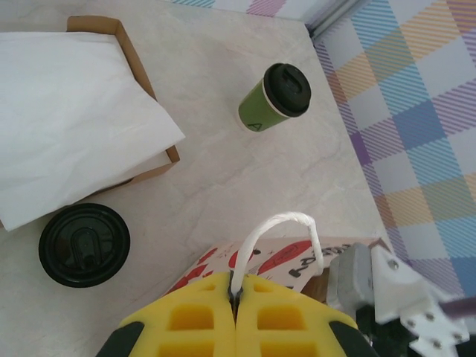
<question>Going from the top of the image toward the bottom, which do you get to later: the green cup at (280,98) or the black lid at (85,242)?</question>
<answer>The black lid.</answer>
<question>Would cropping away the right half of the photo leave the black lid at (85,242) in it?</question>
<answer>Yes.</answer>
